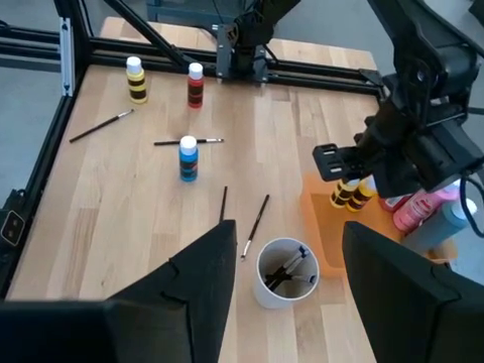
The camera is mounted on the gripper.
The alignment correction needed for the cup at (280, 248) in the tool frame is 0.6 in right and 8.0 in down.
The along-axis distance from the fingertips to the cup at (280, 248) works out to 12.2 in.
